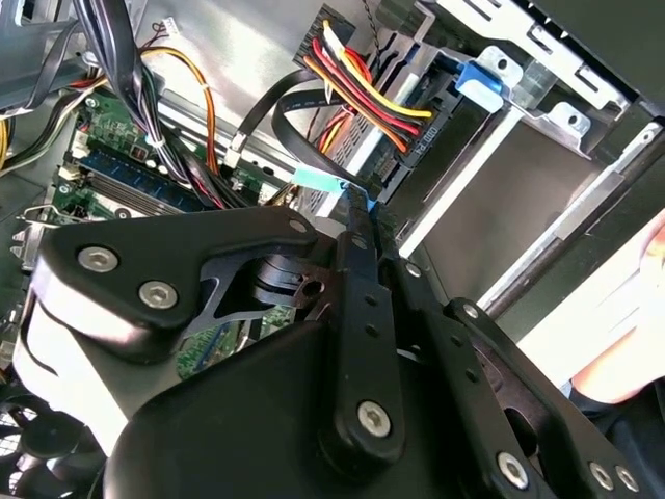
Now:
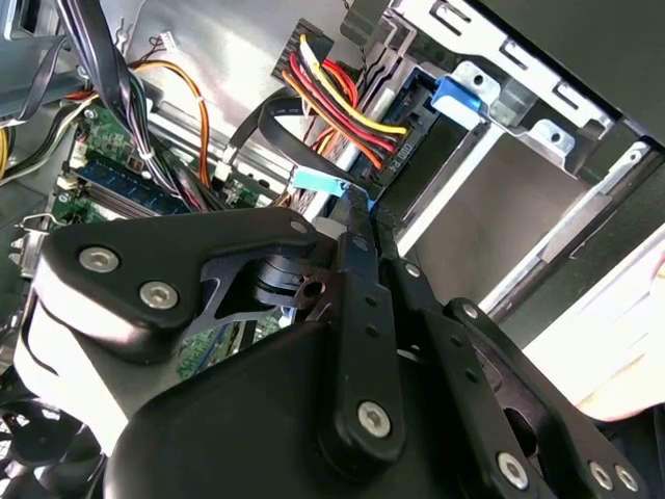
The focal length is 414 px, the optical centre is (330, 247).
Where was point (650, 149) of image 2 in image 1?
[662, 129]
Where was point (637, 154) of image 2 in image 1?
[650, 134]
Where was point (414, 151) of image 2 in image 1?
[439, 134]
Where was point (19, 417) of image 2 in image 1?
[26, 411]
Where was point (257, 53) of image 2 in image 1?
[261, 39]
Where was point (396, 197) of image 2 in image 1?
[417, 179]
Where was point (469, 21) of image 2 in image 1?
[499, 6]
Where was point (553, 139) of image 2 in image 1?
[570, 121]
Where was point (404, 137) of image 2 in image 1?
[430, 121]
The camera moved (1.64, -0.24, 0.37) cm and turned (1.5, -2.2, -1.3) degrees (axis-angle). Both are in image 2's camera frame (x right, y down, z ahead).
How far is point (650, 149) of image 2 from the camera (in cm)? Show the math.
In image 1: (662, 129)
Lens distortion: small
Corrected for the turn = (662, 129) rotated by (-1.5, 2.2, 1.3) degrees = (689, 145)
Parallax in x = 689 − 650 = 39 px
Pixels from centre = 689 − 330 = 359 px
Depth = (focal length × move right − pixels from centre × move ahead) ÷ parallax = (414 × 1.64 − 359 × 0.37) ÷ 39 = (678.96 − 132.83) ÷ 39 = 546.13 ÷ 39 = 14.0 cm
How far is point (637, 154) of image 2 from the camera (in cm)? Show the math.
In image 1: (650, 134)
Lens distortion: small
Corrected for the turn = (650, 134) rotated by (-1.5, 2.2, 1.3) degrees = (676, 150)
Parallax in x = 676 − 637 = 39 px
Pixels from centre = 676 − 330 = 346 px
Depth = (focal length × move right − pixels from centre × move ahead) ÷ parallax = (414 × 1.64 − 346 × 0.37) ÷ 39 = (678.96 − 128.02) ÷ 39 = 550.94 ÷ 39 = 14.1 cm
